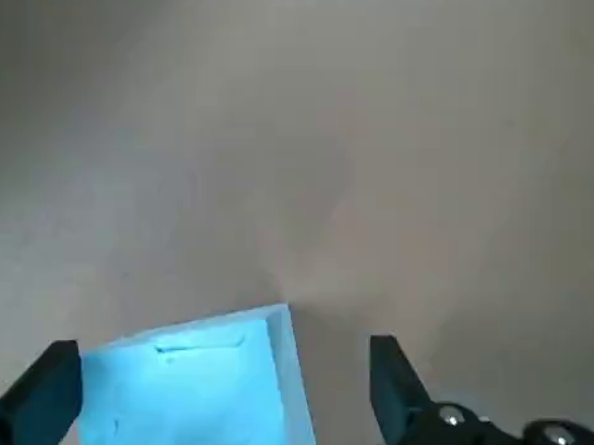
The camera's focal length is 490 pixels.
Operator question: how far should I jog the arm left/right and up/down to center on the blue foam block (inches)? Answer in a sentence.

To point right at the blue foam block, I need to shift 0.3 inches to the left and 0.5 inches down.

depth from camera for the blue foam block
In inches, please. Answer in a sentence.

Relative to the camera, the blue foam block sits at a depth of 5.7 inches.

